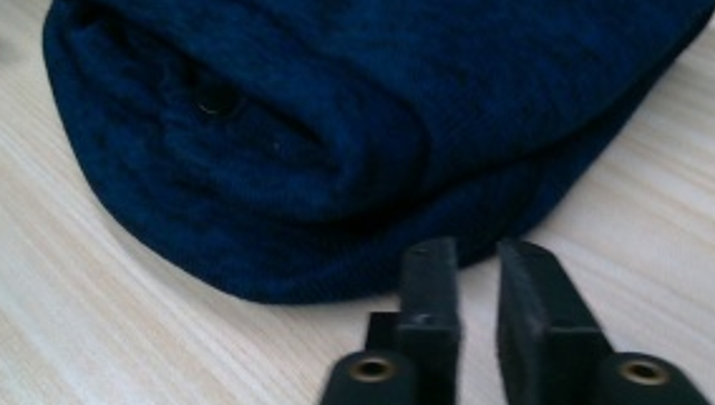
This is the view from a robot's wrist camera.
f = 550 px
Report the depth value at point (464,46). (Unit: cm) Just the number.
Answer: 15.1
Please determine whether point (71,114) is closer to the camera than point (371,172).
Answer: No.
how about point (84,149), is it farther than 10 cm from the camera
Answer: Yes.
Estimate how far from the lens point (94,401) is. (Unit: cm) Just the number.
Answer: 15.6
For this image, determine the depth of point (41,189). (Unit: cm) Just the number.
Answer: 20.4
